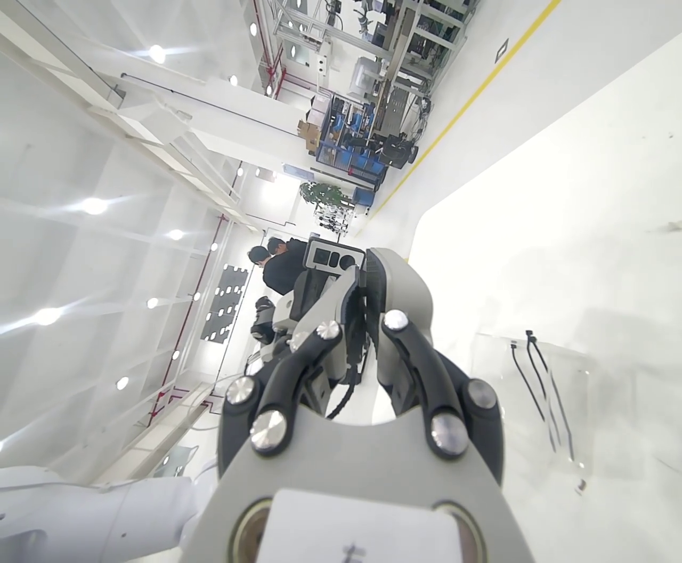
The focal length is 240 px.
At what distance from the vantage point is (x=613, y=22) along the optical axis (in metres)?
1.023

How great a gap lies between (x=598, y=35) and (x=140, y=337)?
7.677m

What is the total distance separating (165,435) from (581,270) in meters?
7.803

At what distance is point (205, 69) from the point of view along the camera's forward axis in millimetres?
4971

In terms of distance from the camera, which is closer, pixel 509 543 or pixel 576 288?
pixel 509 543

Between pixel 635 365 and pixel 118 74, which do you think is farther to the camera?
pixel 118 74

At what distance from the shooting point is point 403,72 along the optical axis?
3.751 metres

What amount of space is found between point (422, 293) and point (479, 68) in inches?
117.81

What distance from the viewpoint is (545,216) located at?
11.21 inches

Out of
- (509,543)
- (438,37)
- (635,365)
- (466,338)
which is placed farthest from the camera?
(438,37)

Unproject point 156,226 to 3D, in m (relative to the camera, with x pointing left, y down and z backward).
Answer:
(4.521, -0.822, -5.232)

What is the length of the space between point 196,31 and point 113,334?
6.167 metres

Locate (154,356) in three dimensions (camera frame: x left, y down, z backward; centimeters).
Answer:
(488.1, 220.1, -559.6)

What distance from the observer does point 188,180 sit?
558.4 cm

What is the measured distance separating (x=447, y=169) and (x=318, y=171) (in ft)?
11.848

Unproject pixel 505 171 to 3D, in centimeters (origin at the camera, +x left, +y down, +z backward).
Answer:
(-23.5, -15.1, -38.7)

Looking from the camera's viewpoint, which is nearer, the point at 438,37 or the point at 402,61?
the point at 438,37

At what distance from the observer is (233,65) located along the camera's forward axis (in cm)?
524.9

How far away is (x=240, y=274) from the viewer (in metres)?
6.553

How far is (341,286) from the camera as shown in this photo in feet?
0.369

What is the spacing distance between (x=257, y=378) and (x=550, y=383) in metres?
0.265

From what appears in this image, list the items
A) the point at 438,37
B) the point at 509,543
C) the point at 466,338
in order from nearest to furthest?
the point at 509,543 → the point at 466,338 → the point at 438,37

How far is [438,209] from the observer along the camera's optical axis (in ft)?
1.951
